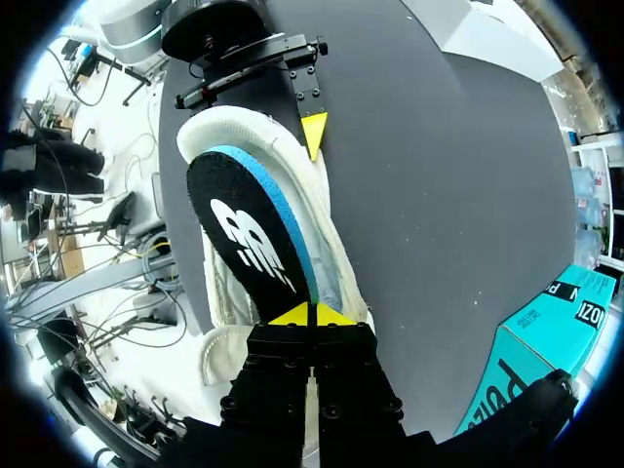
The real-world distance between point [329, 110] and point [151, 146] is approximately 150.0 cm.
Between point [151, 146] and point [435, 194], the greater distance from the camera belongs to point [151, 146].
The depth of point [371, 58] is 16.6 cm.
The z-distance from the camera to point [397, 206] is 18.3 cm.
